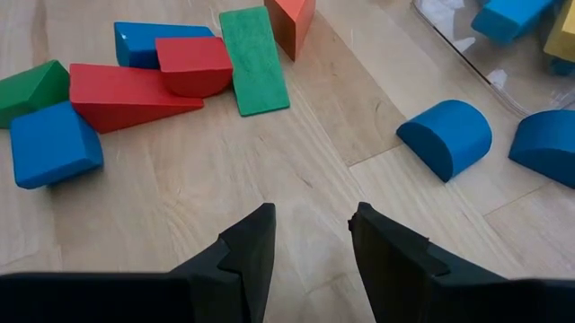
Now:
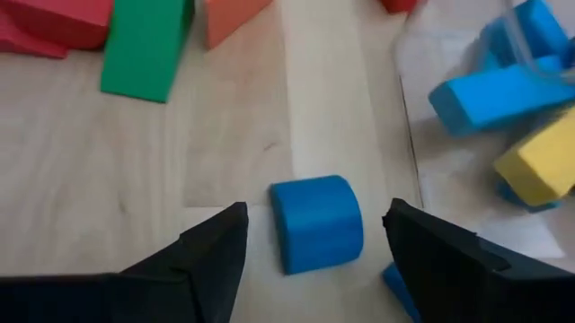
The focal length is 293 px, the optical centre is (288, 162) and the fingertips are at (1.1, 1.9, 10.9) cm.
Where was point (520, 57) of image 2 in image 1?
out of view
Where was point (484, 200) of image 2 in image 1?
[546, 82]
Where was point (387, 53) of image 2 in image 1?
[411, 10]
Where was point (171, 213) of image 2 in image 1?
[343, 175]
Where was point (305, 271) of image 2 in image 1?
[458, 173]
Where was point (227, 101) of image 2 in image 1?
[329, 90]
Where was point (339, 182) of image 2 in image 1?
[451, 102]
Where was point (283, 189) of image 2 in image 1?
[418, 118]
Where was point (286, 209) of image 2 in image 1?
[435, 131]
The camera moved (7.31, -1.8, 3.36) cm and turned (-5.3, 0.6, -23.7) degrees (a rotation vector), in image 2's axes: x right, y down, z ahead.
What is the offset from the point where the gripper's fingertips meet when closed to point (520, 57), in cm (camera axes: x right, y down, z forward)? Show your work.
Match in image 1: out of view, so can't triangulate
Estimated depth ~ 15.8 cm
Right of the camera ~ 12.7 cm
Down from the camera ~ -5.8 cm
From the fingertips = (right, down, depth) - fingertips = (12.7, -5.8, 15.8) - (1.1, 1.9, 10.9) = (11.6, -7.7, 4.9) cm
Is that point where the fingertips would close? no
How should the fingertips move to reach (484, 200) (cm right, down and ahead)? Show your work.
Match in image 1: (546, 82)
Lens distortion: small
With the camera's turn undone = (546, 82) rotated by (5.3, -0.6, 23.7) degrees = (560, 166)
Shift in x = 560 - 484 = 76 px
Pixels from centre = 560 - 288 = 272 px
Depth = (focal length * move right - pixels from centre * move ahead) / shift = (293 * 7.31 - 272 * 3.36) / 76 = (2141.83 - 913.92) / 76 = 1227.91 / 76 = 16.2 cm
Right of the camera ~ 11.0 cm
Down from the camera ~ 2.1 cm
From the fingertips = (right, down, depth) - fingertips = (11.0, 2.1, 16.2) - (1.1, 1.9, 10.9) = (9.9, 0.2, 5.3) cm
Is that point where the fingertips would close? no
